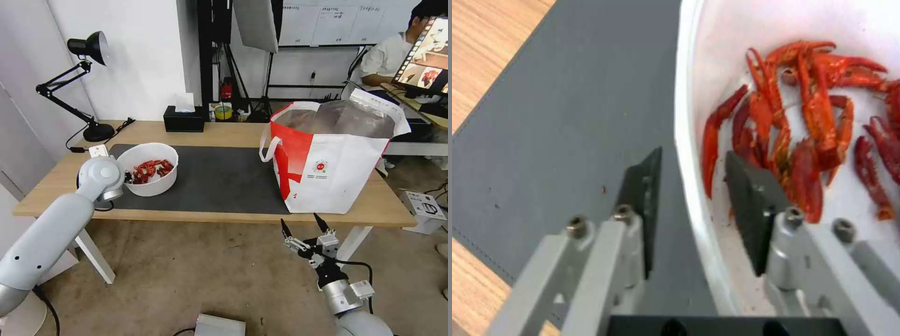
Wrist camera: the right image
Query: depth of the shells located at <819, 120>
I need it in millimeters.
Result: I'd estimate 160 mm.
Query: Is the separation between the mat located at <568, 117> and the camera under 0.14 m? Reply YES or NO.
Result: NO.
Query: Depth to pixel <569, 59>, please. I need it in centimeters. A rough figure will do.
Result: Estimated at 21 cm.
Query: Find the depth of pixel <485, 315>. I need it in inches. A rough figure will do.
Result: I'd say 6 in.
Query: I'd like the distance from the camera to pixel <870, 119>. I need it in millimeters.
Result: Roughly 167 mm from the viewpoint.
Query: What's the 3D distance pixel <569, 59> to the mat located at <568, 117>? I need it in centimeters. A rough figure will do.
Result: roughly 5 cm
